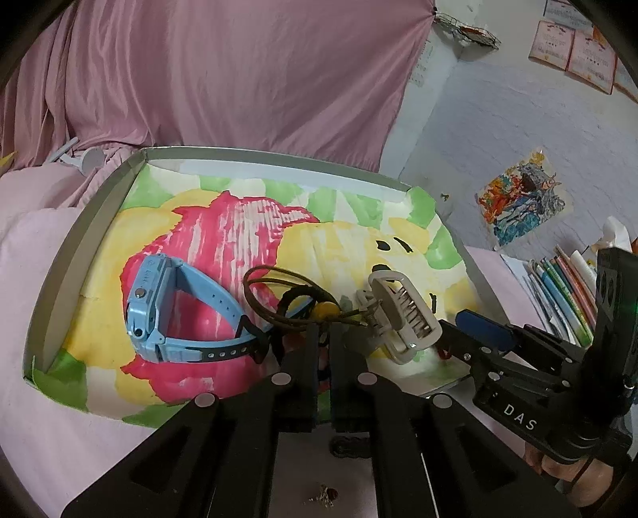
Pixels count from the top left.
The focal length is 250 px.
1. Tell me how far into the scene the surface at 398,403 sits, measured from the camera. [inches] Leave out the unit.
2.5
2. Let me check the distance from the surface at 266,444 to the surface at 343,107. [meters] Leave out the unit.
1.170
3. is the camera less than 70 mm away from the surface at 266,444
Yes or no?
Yes.
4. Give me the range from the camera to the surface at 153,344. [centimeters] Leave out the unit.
8.6
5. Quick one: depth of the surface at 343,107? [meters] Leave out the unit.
0.924
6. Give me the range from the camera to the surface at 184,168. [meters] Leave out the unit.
0.221
